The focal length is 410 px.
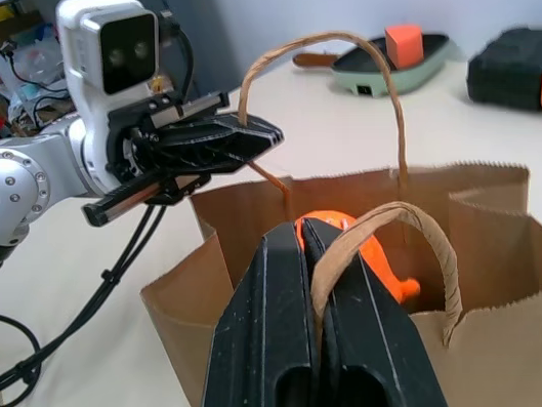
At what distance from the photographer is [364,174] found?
0.826 feet

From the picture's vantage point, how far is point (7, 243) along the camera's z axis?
10.81 inches

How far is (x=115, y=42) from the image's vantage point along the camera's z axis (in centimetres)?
20.7

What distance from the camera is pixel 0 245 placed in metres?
0.272

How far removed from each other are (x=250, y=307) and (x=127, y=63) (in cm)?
19.4

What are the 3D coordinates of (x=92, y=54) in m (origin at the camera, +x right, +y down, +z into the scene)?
(-0.092, -0.077, 0.205)

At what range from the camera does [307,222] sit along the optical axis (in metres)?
0.089

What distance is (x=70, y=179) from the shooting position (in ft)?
0.894

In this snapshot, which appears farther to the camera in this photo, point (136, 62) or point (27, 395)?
point (27, 395)

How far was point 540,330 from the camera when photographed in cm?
15.0

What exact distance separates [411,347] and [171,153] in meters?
0.184

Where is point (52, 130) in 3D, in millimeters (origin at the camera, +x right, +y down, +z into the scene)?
(-148, -49, 270)

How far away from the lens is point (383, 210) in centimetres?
8.4

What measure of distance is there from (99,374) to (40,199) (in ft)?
0.579

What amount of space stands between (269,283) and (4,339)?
454mm

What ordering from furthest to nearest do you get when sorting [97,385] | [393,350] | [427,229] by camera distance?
[97,385] > [427,229] > [393,350]

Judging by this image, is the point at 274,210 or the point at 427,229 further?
the point at 274,210

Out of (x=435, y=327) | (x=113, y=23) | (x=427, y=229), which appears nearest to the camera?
(x=427, y=229)

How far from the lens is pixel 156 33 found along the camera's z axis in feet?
0.737

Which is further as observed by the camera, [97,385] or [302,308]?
[97,385]

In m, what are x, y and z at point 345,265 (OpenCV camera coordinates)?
(0.013, 0.011, 0.071)

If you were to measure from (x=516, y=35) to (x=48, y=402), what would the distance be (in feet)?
2.309

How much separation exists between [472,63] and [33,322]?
0.618 meters
